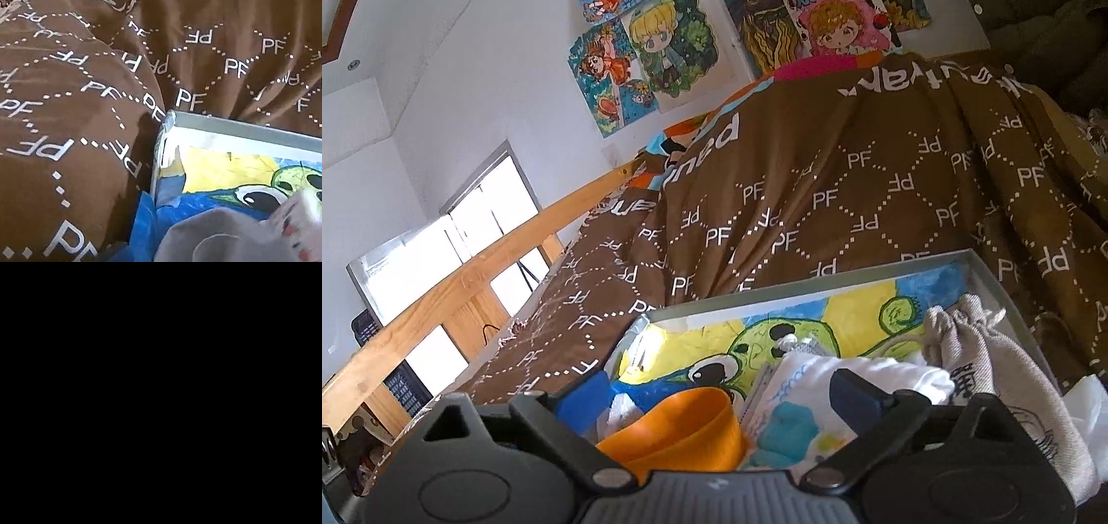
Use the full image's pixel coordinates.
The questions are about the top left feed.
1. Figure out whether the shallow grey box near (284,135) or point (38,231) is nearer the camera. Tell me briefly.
point (38,231)
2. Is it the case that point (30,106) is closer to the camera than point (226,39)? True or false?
True.
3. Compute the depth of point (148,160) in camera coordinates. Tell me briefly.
About 11.5 in from the camera.
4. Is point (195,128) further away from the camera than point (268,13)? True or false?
False.
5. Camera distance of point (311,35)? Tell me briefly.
19.5 in from the camera.
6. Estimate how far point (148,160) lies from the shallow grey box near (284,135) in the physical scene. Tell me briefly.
~5.7 in
